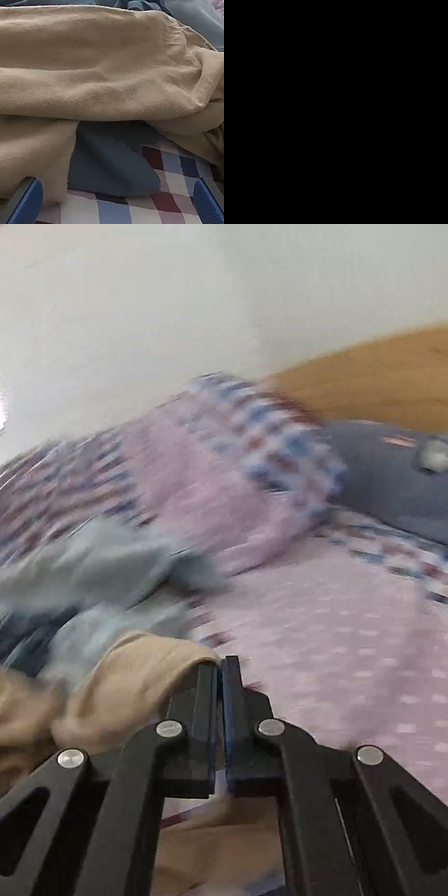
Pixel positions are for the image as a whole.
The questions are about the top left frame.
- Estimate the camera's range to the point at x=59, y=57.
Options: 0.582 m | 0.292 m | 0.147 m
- 0.147 m
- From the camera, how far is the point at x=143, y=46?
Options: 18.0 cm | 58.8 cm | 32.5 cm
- 18.0 cm
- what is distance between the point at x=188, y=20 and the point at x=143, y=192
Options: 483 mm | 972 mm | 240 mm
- 483 mm
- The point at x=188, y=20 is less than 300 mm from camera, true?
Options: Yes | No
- No
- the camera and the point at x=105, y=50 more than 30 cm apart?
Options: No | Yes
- No
